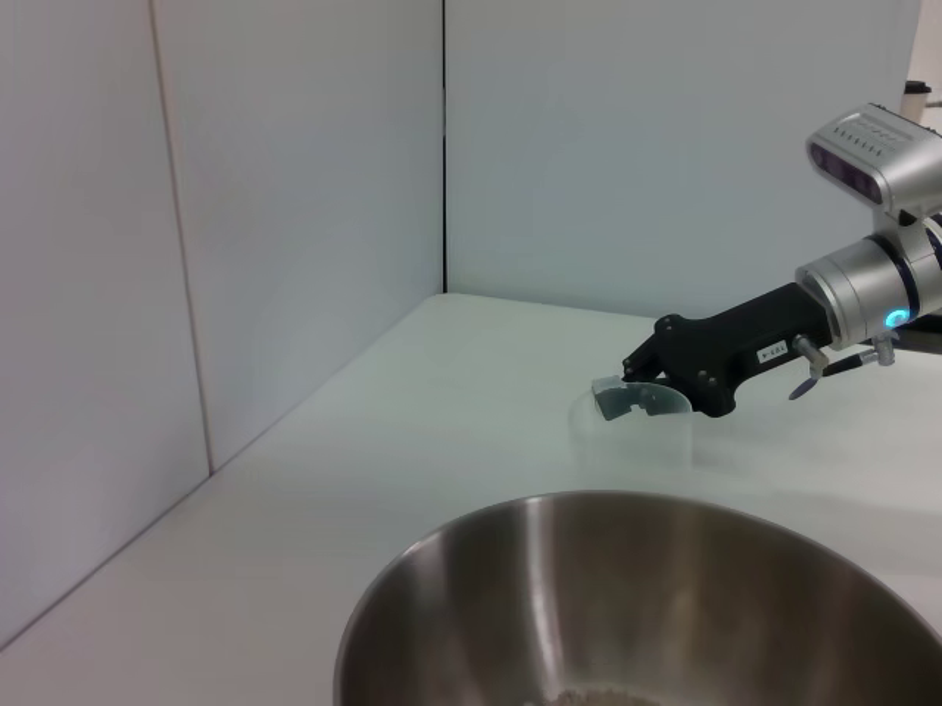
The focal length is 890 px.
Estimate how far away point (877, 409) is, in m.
0.68
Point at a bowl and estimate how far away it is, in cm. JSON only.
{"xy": [596, 599], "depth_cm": 40.5}
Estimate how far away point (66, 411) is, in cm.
46.4
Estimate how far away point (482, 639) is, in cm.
38.7
